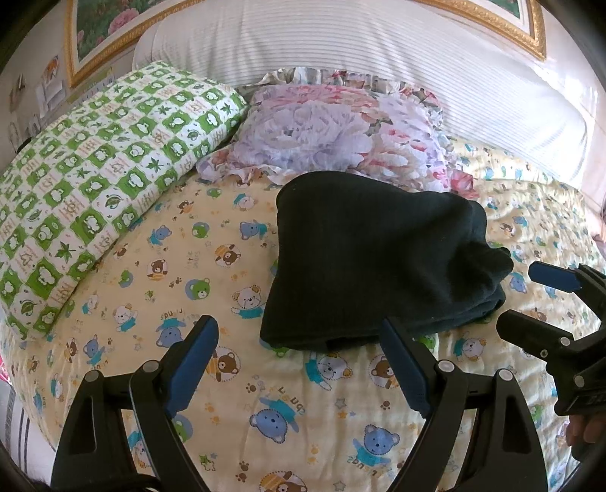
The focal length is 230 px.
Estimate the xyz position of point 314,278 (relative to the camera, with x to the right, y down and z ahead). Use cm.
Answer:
(1.0, 1.6, 15.2)

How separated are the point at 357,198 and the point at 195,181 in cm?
28.6

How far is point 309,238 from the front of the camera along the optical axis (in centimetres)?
16.6

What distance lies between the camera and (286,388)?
152mm

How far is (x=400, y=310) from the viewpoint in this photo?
0.480ft

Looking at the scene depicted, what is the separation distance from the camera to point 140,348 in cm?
16.6

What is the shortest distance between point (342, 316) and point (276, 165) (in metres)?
0.28

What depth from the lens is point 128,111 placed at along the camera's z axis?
0.28 meters

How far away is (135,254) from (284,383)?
0.24m

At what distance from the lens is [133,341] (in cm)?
17.0

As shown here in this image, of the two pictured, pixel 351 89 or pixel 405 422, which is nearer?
pixel 405 422

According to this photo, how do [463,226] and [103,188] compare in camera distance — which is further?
[103,188]

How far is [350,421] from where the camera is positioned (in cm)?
13.4

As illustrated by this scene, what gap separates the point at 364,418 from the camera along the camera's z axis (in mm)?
134

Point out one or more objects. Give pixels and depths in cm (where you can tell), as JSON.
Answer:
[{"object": "floral pillow", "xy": [326, 133], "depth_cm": 32.1}, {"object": "yellow bear-print sheet", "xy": [288, 409], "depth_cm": 14.1}, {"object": "white striped headboard cushion", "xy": [360, 49]}, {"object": "dark pants", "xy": [375, 261], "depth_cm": 16.1}, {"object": "green-and-white checked pillow", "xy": [95, 182]}]

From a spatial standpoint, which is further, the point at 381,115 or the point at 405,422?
the point at 381,115

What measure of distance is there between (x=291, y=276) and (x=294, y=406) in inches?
3.75

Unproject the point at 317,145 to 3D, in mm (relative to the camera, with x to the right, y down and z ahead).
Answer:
(29, -163, 325)
